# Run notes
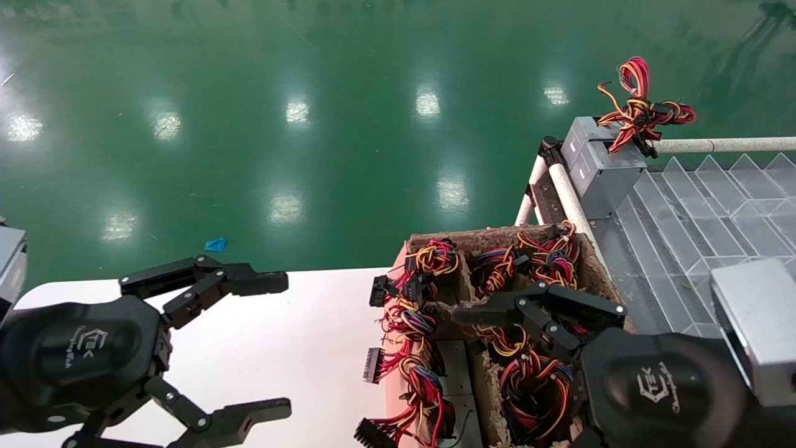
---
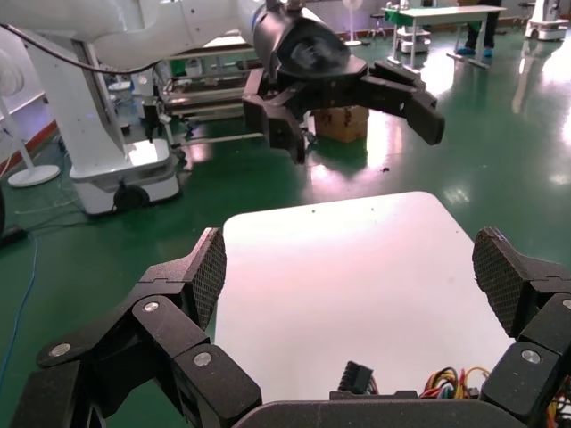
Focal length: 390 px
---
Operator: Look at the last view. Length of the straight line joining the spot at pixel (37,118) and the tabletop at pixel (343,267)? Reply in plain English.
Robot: 561cm or so.
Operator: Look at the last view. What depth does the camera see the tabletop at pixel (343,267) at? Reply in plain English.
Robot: 88cm.
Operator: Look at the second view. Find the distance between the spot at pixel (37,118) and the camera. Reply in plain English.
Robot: Roughly 524cm from the viewpoint.
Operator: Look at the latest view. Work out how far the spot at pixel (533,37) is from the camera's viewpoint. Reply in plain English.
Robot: That's 616cm.
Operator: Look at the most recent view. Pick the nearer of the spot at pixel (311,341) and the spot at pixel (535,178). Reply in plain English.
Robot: The spot at pixel (311,341), by the look of it.
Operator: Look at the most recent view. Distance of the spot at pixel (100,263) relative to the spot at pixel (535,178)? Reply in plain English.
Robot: I'd say 296cm.
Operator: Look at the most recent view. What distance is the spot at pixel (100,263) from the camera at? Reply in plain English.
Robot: Estimated at 258cm.
